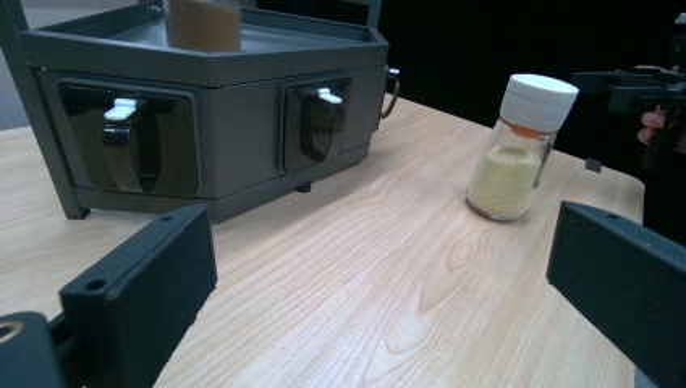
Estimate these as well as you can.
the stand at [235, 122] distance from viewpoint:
0.280 meters
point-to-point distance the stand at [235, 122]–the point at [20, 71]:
0.141 meters
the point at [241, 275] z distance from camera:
0.272 meters
